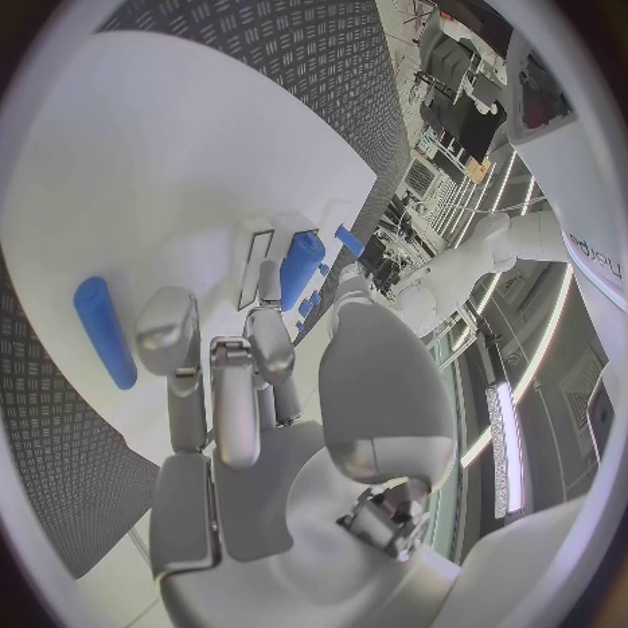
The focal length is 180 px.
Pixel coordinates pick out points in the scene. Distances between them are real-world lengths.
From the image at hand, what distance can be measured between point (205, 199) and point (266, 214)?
0.162 ft

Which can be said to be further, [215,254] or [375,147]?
[375,147]

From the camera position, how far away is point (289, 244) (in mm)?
130

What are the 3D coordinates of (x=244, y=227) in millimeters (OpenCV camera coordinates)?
(-41, -41, 97)

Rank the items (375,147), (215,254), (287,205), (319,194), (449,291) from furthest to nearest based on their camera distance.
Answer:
(449,291) > (375,147) > (319,194) > (287,205) > (215,254)

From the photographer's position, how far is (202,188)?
65mm

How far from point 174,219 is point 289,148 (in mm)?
76

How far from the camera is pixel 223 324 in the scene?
0.140m

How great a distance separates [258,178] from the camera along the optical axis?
89mm

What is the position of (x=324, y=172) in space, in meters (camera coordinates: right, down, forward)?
(0.010, -0.101, 0.142)

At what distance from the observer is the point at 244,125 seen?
6.2 cm

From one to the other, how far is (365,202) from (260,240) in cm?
28.3

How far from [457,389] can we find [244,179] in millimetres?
2530

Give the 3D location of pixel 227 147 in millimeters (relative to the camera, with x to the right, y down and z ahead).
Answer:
(-38, -61, 63)

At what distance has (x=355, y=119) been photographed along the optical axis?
5.05 inches

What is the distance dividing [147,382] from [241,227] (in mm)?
105

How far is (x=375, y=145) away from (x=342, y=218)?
0.318 ft

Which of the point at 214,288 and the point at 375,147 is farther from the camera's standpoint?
the point at 375,147

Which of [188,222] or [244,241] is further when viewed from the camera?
[244,241]

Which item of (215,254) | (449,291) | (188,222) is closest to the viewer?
(188,222)

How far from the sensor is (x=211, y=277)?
0.100 m

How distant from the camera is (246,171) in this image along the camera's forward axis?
8.0 cm

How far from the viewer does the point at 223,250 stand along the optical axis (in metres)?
0.098
